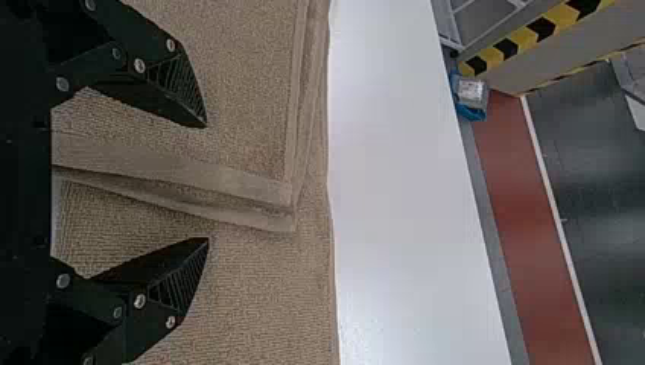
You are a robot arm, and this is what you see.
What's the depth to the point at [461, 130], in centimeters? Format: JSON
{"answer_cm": 200.1}

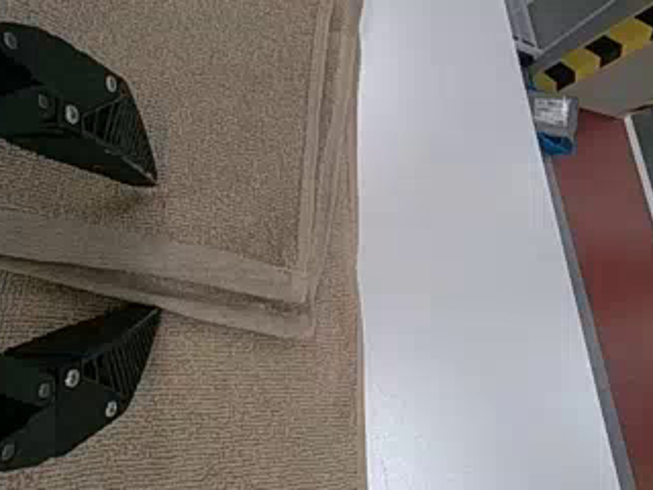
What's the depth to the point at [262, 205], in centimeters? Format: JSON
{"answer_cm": 24.6}

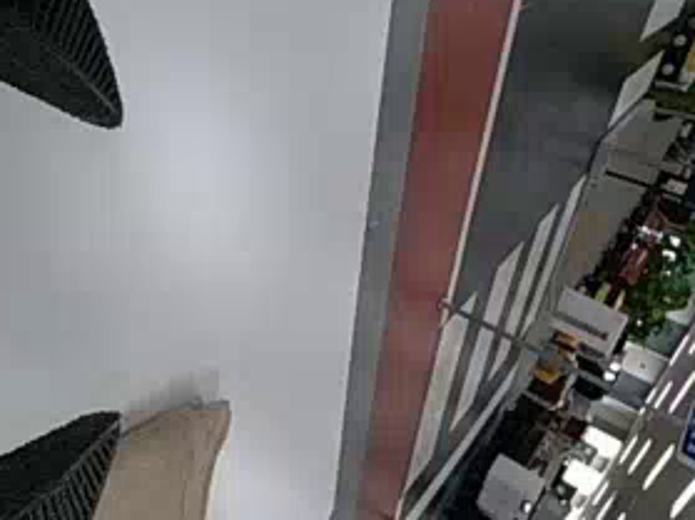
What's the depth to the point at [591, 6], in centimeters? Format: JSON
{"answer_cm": 381.2}

